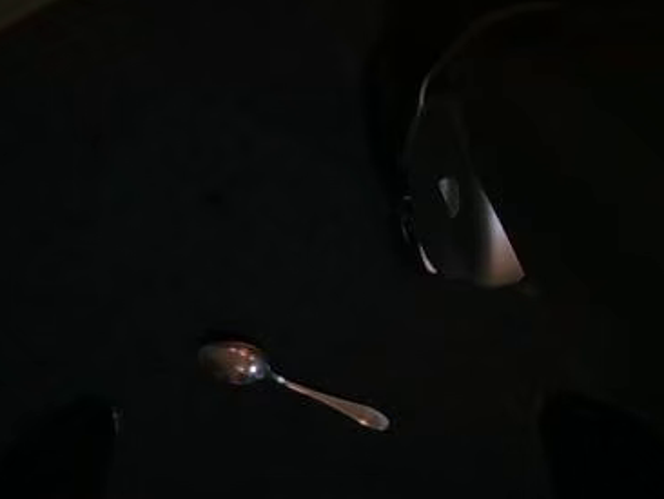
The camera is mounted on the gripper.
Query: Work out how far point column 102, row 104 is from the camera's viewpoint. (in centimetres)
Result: 44.0 centimetres.
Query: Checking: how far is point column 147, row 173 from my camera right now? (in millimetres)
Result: 453 millimetres.
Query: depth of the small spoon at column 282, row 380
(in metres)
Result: 0.498 metres.
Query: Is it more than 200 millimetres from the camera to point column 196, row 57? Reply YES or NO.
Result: YES.
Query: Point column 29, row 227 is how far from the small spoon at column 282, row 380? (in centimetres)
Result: 19.1 centimetres.
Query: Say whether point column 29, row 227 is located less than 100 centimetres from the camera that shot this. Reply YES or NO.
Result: YES.
